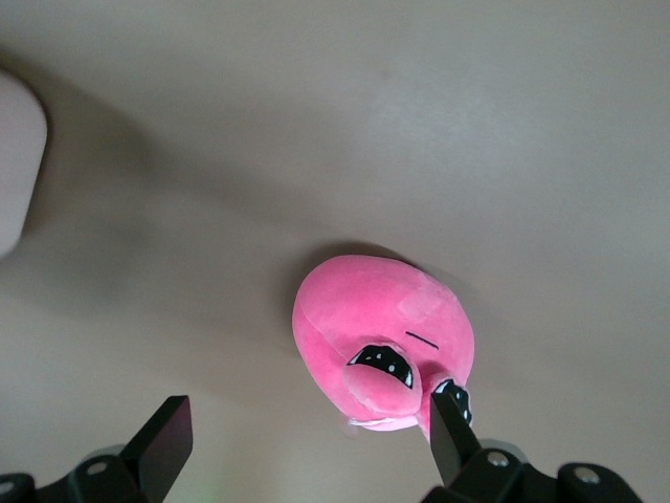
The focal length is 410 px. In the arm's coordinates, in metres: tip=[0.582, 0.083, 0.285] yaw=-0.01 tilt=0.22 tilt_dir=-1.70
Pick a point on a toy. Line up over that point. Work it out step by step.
Toy: pixel (381, 346)
Going straight down, the gripper lands at: (331, 221)
Offset right in the picture ≈ 0.044 m
Offset up in the picture ≈ -0.071 m
Picture right, in the arm's axes = (cos(yaw), sin(yaw)) = (cos(-0.01), sin(-0.01)) = (1.000, -0.010)
Picture up, in the arm's axes = (-sin(yaw), cos(yaw)) = (0.010, 1.000)
Move = offset right × picture right + offset up × picture up = 0.044 × (1.000, -0.010) + (-0.071) × (0.010, 1.000) = (0.043, -0.071) m
Goal = tip + move = (0.582, 0.083) + (0.043, -0.071) = (0.625, 0.012) m
Length of the move = √(0.043² + (-0.071)²) = 0.083 m
Already lined up (within 0.02 m)? 0.083 ≥ 0.02, so no
